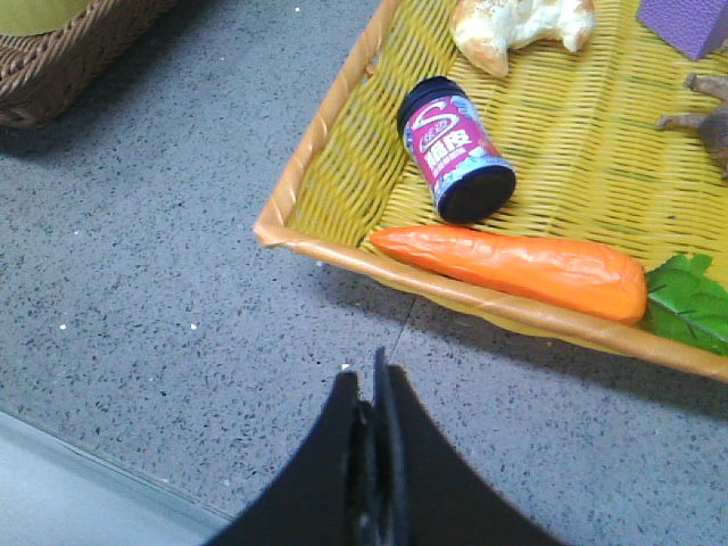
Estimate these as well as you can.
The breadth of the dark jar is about 4.2 centimetres.
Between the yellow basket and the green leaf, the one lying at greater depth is the yellow basket.
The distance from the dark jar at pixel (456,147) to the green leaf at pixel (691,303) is 13.8 centimetres.
